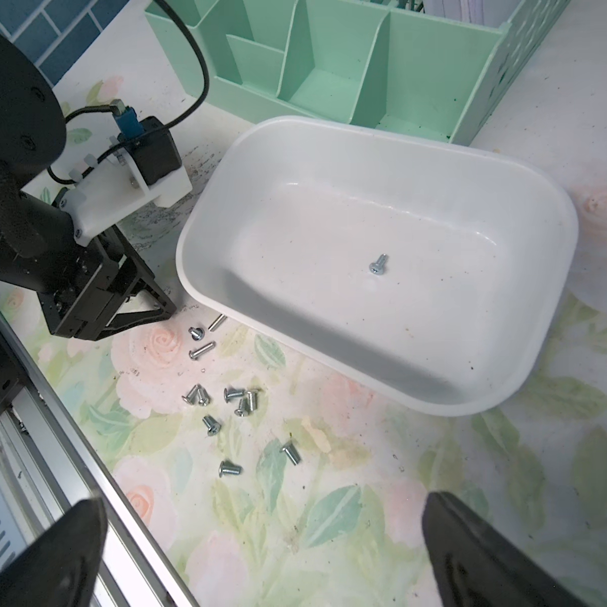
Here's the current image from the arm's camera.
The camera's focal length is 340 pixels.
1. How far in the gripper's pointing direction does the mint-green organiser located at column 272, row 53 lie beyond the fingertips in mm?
323mm
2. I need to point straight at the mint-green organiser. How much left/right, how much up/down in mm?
Right by 15mm, up by 147mm
